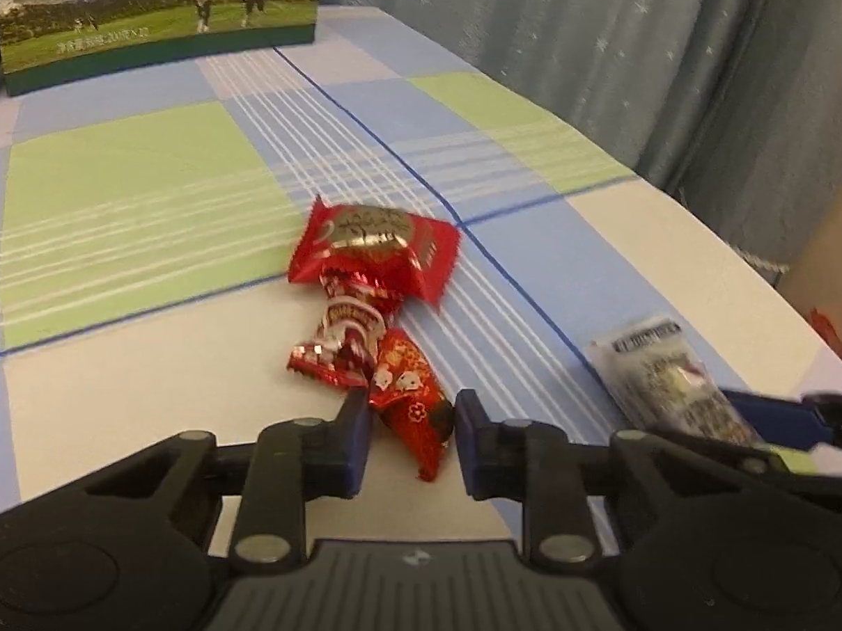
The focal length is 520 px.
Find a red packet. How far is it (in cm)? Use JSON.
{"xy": [407, 394], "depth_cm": 15.2}
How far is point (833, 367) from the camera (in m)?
0.232
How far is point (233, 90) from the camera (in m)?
0.332
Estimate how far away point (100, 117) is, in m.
0.283
